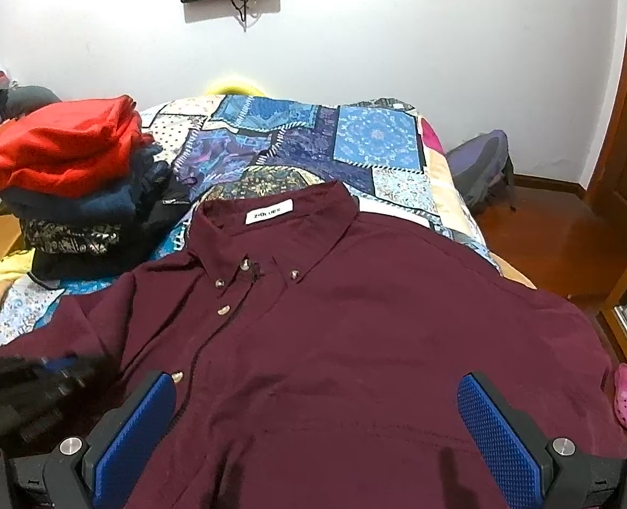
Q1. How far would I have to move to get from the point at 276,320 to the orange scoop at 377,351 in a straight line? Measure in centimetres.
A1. This image doesn't seem to have an orange scoop in it.

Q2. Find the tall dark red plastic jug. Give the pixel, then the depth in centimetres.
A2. I'd need a view that shows the tall dark red plastic jug, and this one doesn't.

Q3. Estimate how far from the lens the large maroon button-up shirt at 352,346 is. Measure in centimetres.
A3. That's 21.7 centimetres.

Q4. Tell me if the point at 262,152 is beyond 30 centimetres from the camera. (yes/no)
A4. yes

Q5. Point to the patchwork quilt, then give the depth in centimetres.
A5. 314,139, 69.4 centimetres

